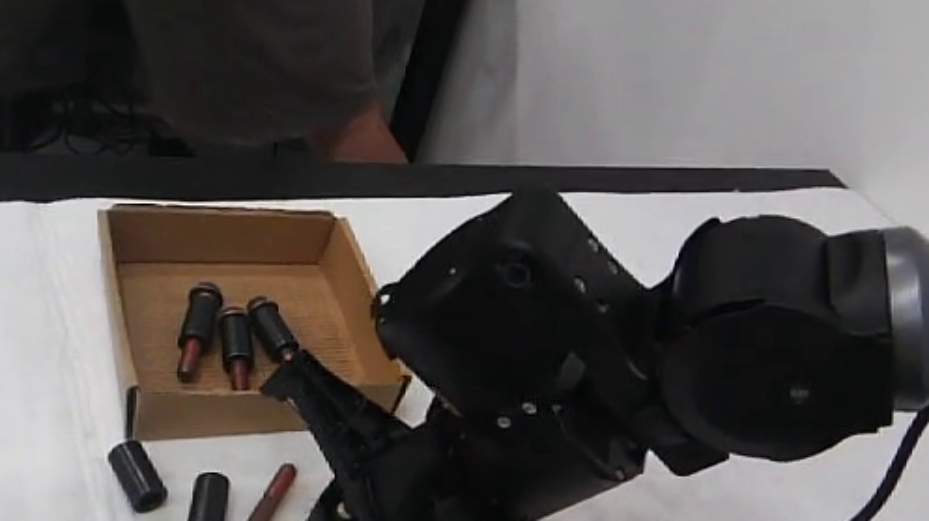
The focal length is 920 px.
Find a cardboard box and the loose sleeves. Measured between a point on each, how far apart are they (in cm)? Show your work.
Cardboard box: at (215, 243), depth: about 58.9 cm
Loose sleeves: at (137, 475), depth: about 44.7 cm
Offset across the image: about 13.2 cm
Depth offset = 58.9 - 44.7 = 14.2 cm
Total distance = sqrt(offset across the image^2 + depth offset^2) = sqrt(13.2^2 + 14.2^2) = 19.4 cm
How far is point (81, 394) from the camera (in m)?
0.492
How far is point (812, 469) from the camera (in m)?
0.612
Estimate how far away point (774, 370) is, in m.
0.288
